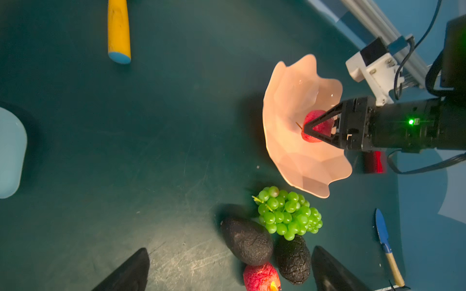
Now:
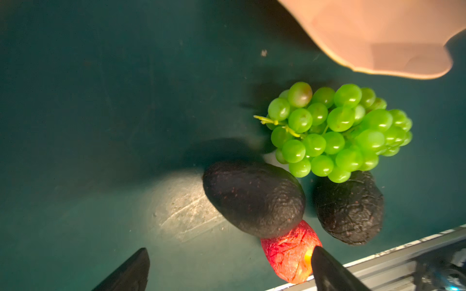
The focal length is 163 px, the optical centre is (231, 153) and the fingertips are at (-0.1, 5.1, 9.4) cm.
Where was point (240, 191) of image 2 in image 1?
[245, 233]
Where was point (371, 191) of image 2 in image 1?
[304, 248]
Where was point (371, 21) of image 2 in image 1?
[302, 167]
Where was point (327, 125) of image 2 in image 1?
[284, 208]
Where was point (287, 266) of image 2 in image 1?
[261, 289]
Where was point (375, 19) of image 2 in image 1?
[303, 166]
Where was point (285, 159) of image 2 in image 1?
[264, 221]
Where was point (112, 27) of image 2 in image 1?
[197, 141]
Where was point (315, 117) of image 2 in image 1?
[279, 203]
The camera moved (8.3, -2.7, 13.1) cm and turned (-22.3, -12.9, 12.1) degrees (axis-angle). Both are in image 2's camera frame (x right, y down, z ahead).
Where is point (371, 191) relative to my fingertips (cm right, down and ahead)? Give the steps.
Same point in image 1: (304, 248)
Lens distortion: small, but non-square pixels can throw off triangulation
Depth ≈ 16.0 cm
Right of the camera ≈ 13.8 cm
Down from the camera ≈ 3.4 cm
Offset = (right, down, depth) − fingertips = (13.8, 3.4, 16.0) − (-0.1, 5.1, 9.4) = (13.9, -1.7, 6.6) cm
Is that point where the fingertips would close? no
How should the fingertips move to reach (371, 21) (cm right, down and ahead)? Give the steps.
Same point in image 1: (302, 167)
Lens distortion: small, but non-square pixels can throw off triangulation
Depth ≈ 15.2 cm
Right of the camera ≈ 13.1 cm
Down from the camera ≈ -11.6 cm
Offset = (right, down, depth) − fingertips = (13.1, -11.6, 15.2) − (-0.1, 5.1, 9.4) = (13.2, -16.7, 5.8) cm
Is that point where the fingertips would close? no
